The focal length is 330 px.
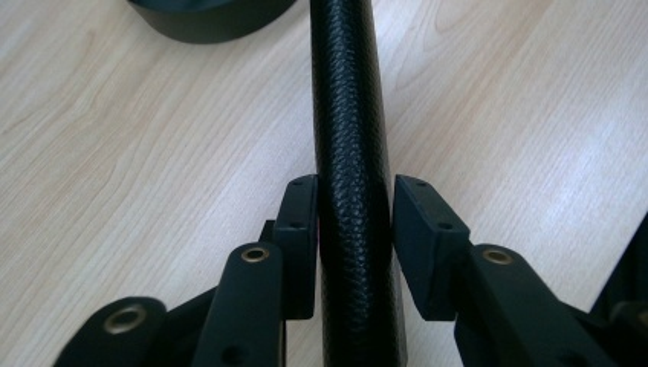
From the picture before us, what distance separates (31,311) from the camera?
0.20 metres

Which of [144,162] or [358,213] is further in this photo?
[144,162]

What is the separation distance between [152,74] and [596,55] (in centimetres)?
27.7

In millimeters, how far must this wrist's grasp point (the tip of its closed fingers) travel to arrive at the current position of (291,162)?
92

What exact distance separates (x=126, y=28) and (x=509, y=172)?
278 millimetres

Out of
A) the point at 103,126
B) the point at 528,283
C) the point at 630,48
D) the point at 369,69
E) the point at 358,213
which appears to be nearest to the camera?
the point at 528,283

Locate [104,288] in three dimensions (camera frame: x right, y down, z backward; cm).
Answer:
(-13.2, 6.3, -19.8)

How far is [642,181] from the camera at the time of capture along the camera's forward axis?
0.17 metres

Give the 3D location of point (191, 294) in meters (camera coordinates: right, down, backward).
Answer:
(-0.076, 0.063, -0.189)

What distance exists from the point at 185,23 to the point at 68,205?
141 millimetres

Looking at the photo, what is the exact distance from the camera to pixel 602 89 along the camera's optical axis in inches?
7.07

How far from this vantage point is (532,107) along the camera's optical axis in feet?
0.60

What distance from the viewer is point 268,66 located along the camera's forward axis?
0.712 feet

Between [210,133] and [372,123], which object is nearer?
[372,123]

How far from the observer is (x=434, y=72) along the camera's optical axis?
0.20m

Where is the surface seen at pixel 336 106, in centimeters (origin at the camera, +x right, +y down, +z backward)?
(0.4, -2.6, -11.2)

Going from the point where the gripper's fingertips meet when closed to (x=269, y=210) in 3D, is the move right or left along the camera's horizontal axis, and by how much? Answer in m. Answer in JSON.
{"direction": "left", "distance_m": 0.041}

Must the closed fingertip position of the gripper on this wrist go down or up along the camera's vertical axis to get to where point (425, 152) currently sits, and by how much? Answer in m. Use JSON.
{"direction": "up", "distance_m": 0.025}

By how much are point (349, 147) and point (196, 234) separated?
0.429 ft

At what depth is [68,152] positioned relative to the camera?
0.742ft

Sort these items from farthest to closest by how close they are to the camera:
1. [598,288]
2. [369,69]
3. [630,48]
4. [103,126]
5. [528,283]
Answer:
[103,126] → [630,48] → [598,288] → [369,69] → [528,283]

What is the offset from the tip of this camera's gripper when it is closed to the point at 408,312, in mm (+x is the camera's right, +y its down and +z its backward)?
(33, 58, -54)

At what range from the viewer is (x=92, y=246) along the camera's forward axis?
0.676 feet

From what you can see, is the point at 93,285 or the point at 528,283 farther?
the point at 93,285

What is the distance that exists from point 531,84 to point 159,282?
24.2 cm

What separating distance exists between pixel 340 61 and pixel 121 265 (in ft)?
0.59

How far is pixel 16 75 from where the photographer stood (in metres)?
0.25
